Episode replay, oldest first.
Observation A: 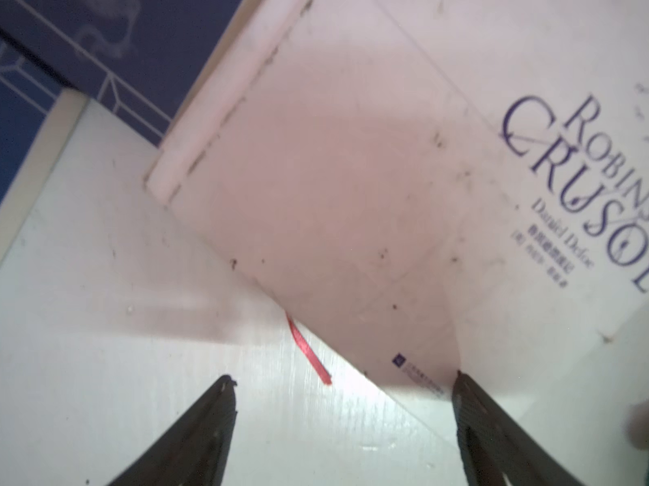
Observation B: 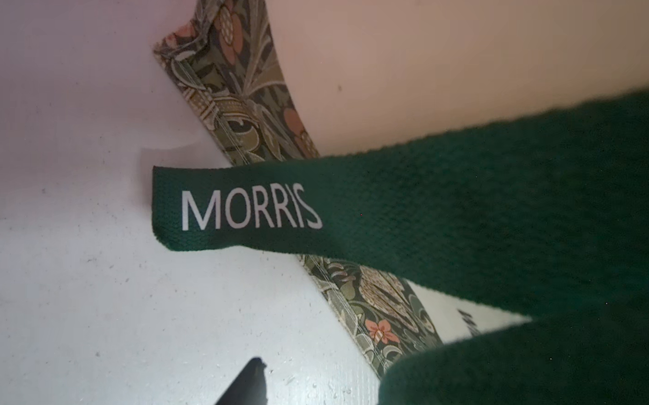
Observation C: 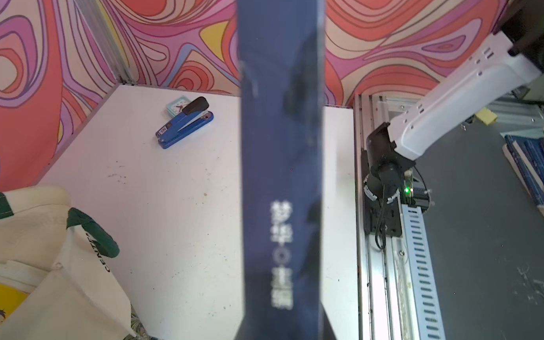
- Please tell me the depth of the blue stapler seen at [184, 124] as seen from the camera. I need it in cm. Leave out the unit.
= 65.6
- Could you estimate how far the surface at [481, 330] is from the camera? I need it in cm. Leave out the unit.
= 41.6
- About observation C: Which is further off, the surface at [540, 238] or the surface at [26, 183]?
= surface at [26, 183]
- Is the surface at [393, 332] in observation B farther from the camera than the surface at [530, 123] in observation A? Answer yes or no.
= yes
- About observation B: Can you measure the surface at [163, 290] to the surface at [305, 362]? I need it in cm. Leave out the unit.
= 10.0
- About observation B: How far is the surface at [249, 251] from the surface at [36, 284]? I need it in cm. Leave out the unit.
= 9.1
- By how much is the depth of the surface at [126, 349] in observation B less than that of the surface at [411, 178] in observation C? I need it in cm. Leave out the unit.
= 41.4
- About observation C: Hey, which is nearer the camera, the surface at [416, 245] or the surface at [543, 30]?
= surface at [543, 30]
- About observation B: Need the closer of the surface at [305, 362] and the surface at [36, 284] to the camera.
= surface at [36, 284]
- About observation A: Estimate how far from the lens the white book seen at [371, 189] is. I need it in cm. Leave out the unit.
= 8.3
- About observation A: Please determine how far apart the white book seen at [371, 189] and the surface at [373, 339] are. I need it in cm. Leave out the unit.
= 4.8
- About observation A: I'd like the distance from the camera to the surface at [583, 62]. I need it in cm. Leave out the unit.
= 7.2
